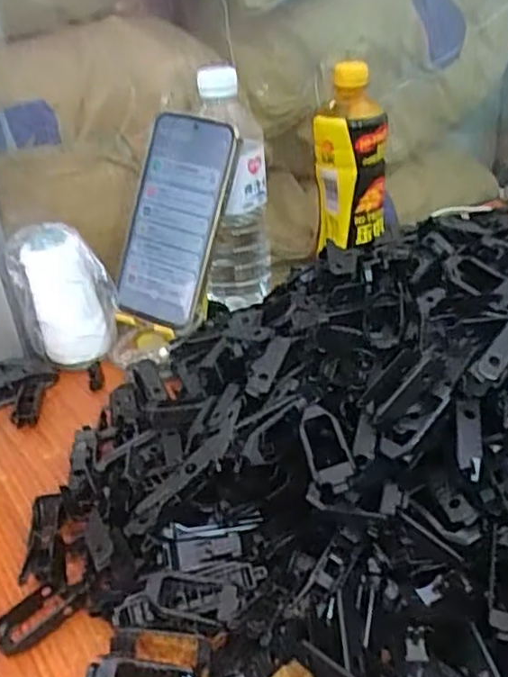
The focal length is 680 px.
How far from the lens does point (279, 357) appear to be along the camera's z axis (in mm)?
400

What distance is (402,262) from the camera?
0.422 metres

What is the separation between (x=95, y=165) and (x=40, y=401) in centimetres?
22.5

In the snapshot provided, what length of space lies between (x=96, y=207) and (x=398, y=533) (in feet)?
1.376

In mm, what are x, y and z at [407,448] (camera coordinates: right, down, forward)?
(76, 55, 331)

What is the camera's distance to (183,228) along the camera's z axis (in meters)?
0.539

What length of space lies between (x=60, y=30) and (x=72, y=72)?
0.034 metres

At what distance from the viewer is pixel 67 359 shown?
0.566 meters

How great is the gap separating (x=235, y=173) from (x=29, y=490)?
0.955 ft

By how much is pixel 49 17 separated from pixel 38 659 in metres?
0.497

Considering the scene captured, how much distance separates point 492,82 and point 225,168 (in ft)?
1.849

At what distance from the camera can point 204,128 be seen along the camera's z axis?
1.741 ft

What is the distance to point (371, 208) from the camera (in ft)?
2.157

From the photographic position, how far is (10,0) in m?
0.554

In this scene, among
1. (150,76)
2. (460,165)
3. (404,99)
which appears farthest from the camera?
(460,165)

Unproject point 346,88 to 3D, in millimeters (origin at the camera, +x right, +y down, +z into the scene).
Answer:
(85, -229, 627)

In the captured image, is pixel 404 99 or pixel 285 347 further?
pixel 404 99

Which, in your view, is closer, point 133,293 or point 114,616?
point 114,616

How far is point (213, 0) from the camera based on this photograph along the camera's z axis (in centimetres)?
76.2

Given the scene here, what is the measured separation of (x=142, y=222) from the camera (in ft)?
1.838

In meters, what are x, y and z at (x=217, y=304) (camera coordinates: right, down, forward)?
(-0.033, -0.031, 0.625)

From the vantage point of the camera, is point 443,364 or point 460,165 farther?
point 460,165

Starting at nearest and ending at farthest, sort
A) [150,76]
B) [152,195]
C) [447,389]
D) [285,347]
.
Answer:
[447,389] → [285,347] → [152,195] → [150,76]
